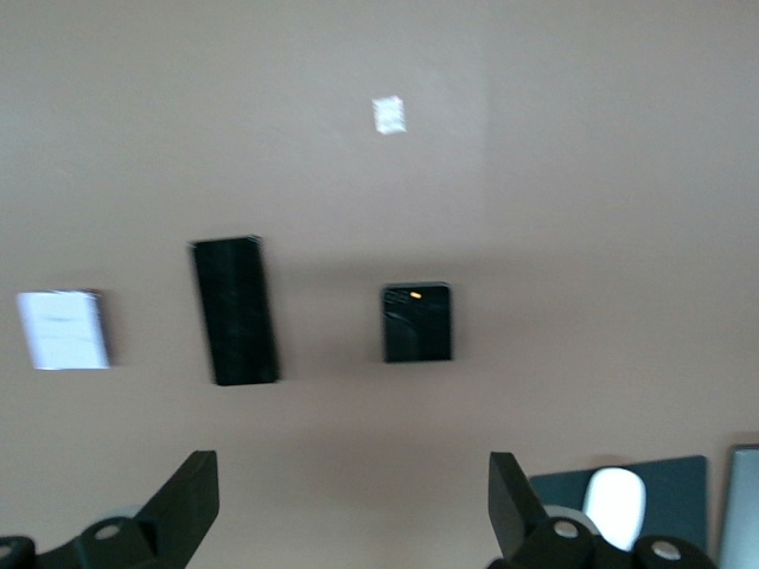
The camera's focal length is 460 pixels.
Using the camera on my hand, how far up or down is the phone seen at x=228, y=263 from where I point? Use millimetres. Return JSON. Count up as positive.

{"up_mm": 62}

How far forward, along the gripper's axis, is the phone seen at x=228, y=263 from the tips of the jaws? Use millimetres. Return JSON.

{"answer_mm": 310}

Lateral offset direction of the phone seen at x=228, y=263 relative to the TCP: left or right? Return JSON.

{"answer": "left"}

